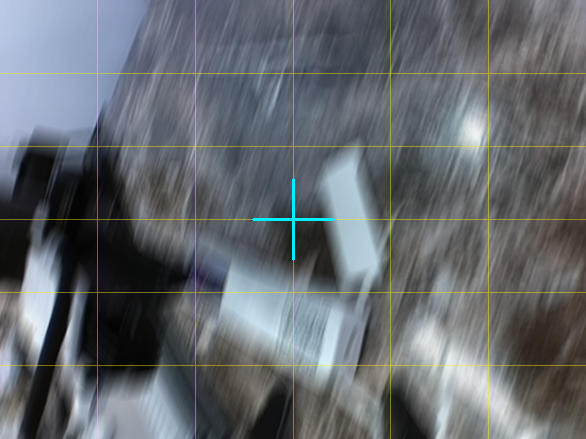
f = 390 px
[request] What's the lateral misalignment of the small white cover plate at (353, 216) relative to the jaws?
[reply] 0.006m to the right.
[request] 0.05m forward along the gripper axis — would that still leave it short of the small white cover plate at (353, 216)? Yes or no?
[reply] Yes.
